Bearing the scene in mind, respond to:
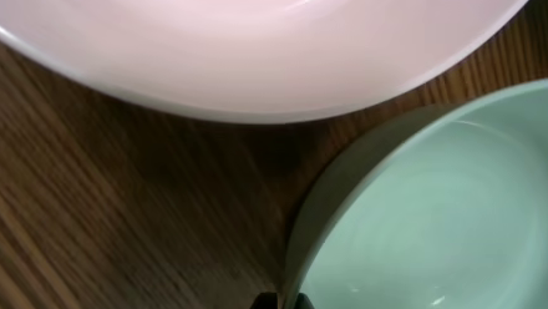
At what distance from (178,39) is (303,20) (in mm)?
32

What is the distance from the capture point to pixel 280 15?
0.338ft

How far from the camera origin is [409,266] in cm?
13.3

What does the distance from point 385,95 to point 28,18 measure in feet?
0.180

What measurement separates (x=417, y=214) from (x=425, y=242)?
1.1cm

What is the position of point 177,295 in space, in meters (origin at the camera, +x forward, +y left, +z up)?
(0.121, 0.029, -0.043)

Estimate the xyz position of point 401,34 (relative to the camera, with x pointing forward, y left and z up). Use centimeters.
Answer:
(8.1, -2.6, 2.4)

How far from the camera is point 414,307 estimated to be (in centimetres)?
13.6

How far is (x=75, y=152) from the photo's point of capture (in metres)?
0.103

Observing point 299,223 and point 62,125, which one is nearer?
point 62,125

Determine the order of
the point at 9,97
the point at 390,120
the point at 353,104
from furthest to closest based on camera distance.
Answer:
1. the point at 390,120
2. the point at 9,97
3. the point at 353,104

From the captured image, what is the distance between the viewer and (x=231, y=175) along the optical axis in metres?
0.115

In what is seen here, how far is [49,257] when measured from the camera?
10.8 centimetres

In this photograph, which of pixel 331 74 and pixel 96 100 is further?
pixel 96 100

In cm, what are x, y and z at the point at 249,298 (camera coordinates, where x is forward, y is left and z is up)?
(12.8, 0.8, -4.6)

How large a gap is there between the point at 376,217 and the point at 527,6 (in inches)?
3.16

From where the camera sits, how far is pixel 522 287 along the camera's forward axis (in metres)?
0.128

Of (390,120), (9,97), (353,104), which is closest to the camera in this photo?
(353,104)

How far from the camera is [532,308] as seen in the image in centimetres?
12.5

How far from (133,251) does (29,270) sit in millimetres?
27

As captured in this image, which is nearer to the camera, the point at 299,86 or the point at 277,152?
the point at 299,86

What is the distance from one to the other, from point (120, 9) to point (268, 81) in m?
0.039

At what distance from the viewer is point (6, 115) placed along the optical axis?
97mm
